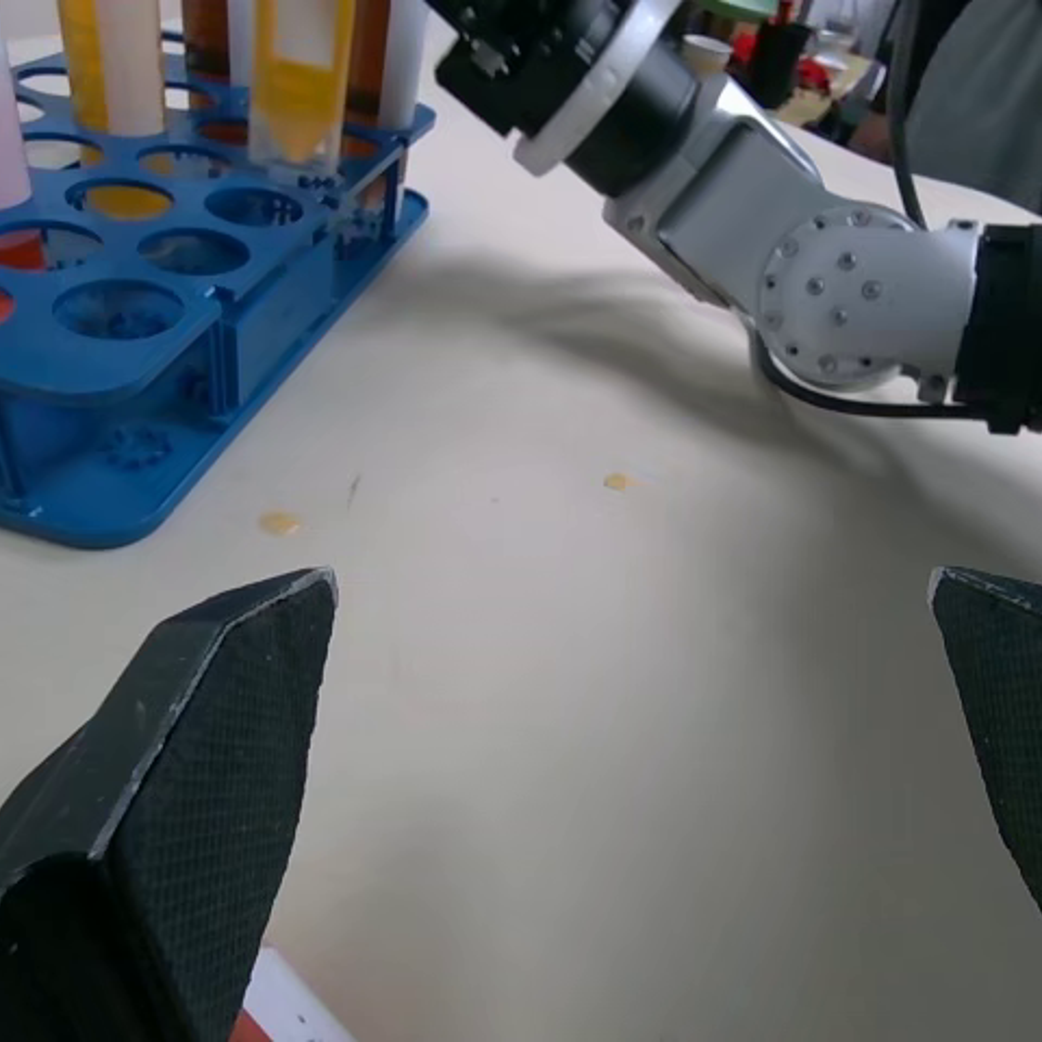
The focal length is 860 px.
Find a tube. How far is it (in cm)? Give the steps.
Location: (302, 33)
Edge pixels: (254, 82), (345, 88)
Span in pixels = √((345 - 254)² + (88 - 82)²) = 91 px
Real span ≈ 2.8 cm
Distance = focal length · real span / span in pixels = 860 · 2.8 / 91 = 26.5 cm
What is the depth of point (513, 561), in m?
0.23
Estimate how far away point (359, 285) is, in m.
0.32
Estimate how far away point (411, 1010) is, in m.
0.14
